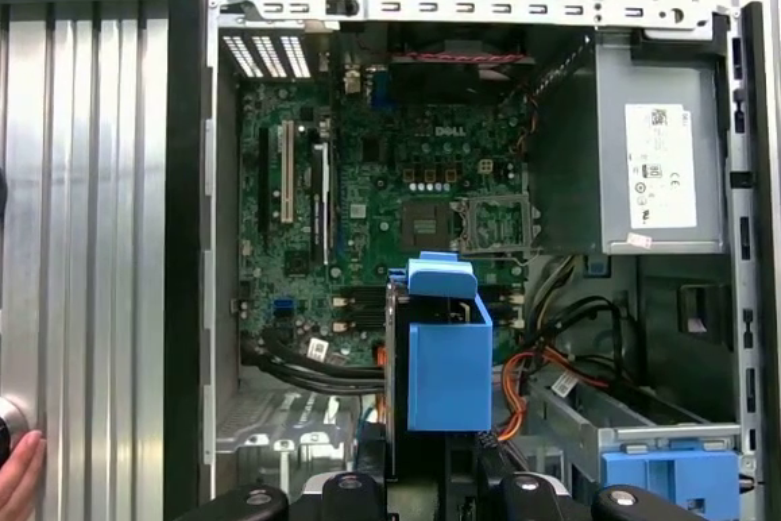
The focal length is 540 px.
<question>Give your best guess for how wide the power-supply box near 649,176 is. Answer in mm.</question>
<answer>135 millimetres</answer>
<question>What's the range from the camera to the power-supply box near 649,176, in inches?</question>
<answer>13 inches</answer>
